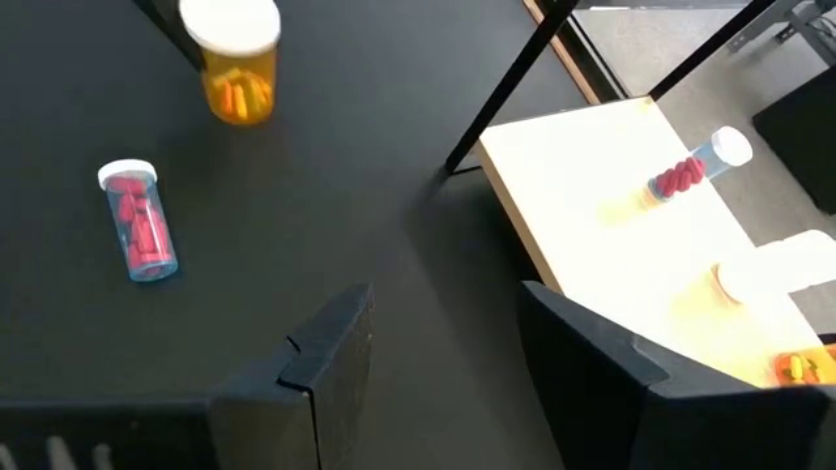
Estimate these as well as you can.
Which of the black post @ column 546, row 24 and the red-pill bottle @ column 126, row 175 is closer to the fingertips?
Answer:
The black post.
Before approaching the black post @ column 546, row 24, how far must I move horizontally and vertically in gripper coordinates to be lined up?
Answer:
5.4 cm right; 8.0 cm up.
